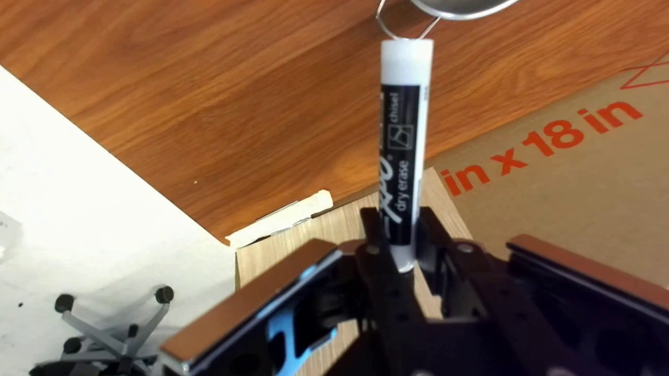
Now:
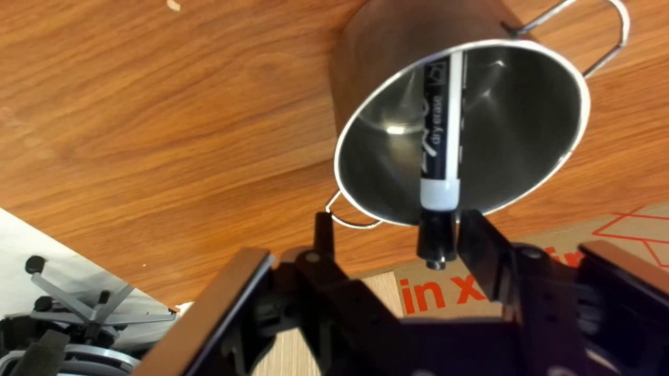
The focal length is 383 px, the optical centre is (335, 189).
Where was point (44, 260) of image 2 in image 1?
[72, 298]
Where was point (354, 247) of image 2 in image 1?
hidden
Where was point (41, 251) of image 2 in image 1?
[69, 288]
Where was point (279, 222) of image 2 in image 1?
[321, 109]
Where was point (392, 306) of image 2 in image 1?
[436, 196]
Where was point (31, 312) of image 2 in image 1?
[61, 356]
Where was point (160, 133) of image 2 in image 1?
[210, 2]
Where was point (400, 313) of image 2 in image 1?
[446, 198]
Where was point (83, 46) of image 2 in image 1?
out of view
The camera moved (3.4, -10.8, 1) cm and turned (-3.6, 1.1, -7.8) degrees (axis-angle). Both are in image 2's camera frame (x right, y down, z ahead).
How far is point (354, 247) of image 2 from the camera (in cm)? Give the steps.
Match in image 1: hidden, so can't triangulate
Depth by eye ≈ 31.9 cm
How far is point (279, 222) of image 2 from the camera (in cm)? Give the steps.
Match in image 1: (321, 109)
Lens distortion: small
With the camera's turn undone = (321, 109) rotated by (3.6, -1.1, 7.8) degrees = (326, 82)
Shift in y = 82 - 222 = -140 px
Pixels from centre = 82 - 189 = -107 px
Depth = (focal length · move down - pixels from centre · move ahead) / shift = (383 · (-10.8) - (-107) · 1) / (-140) = (-4136.4 - (-107)) / (-140) = -4029.4 / (-140) = 28.8 cm
